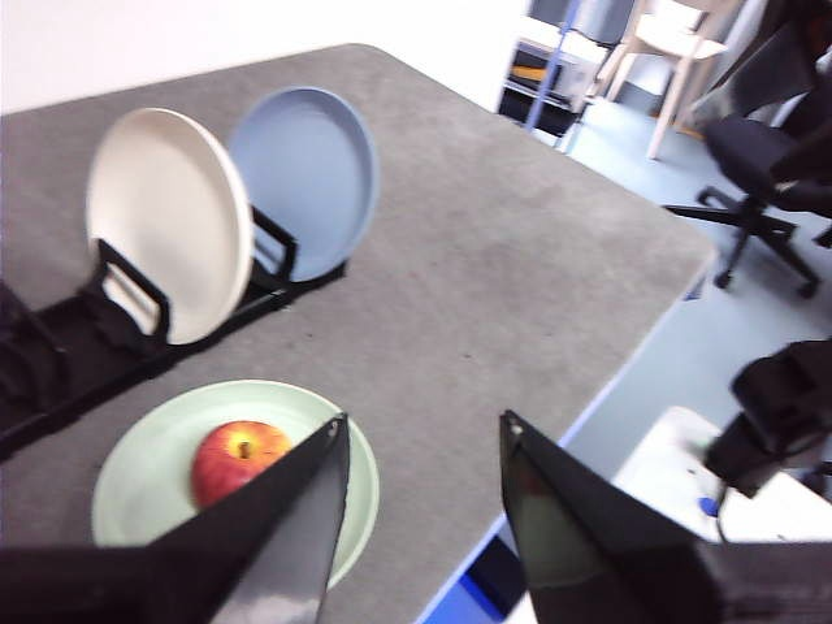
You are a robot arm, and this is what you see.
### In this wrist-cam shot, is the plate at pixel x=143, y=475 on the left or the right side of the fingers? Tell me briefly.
Confirmed: left.

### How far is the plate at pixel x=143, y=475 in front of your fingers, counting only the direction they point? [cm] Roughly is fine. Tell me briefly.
Approx. 27 cm.

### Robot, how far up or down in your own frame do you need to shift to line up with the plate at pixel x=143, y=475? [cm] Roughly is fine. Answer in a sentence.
That's 20 cm down, gripper frame.

